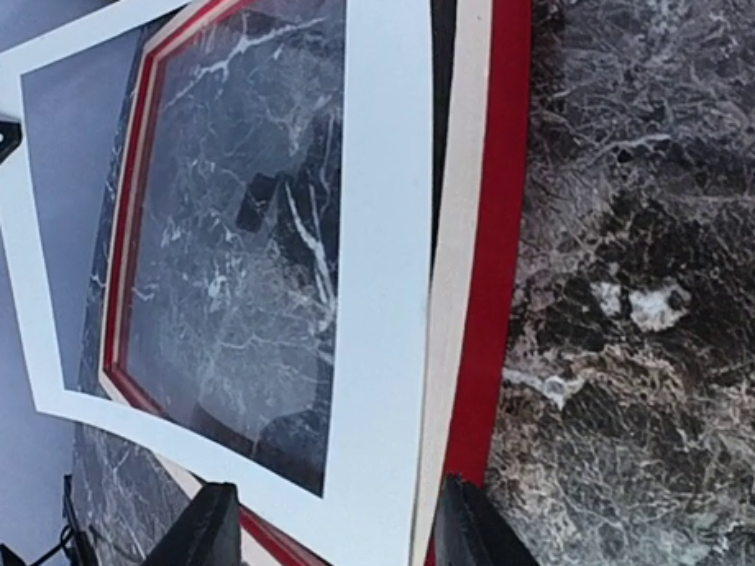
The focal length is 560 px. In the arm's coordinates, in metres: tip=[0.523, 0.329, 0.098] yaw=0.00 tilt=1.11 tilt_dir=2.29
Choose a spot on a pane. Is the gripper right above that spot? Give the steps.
Pane: pixel (225, 241)
Going straight down, the gripper lands at: (565, 456)
Gap right in the image: about -0.217 m
Gap up in the image: about 0.109 m
Image right, in the arm's axes = (cos(yaw), sin(yaw)) = (cos(0.00), sin(0.00)) = (1.000, 0.000)
Image up, in the arm's axes = (-sin(yaw), cos(yaw)) = (0.000, 1.000)
Move = gap right * image right + gap up * image up = -0.217 * (1.000, 0.000) + 0.109 * (0.000, 1.000) = (-0.217, 0.109) m
Target = tip + move = (0.523, 0.329) + (-0.217, 0.109) = (0.306, 0.438) m
Distance to move = sqrt((-0.217)^2 + 0.109^2) = 0.243 m
Lined up (within 0.02 m)? 0.243 >= 0.02, so no
